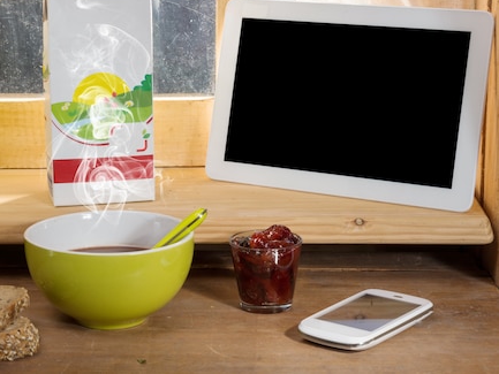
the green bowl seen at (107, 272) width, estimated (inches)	5.3
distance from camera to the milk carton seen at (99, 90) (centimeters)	136.2
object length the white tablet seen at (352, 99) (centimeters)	25.2
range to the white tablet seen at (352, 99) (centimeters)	140.1
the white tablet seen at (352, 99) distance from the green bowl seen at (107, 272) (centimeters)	32.7
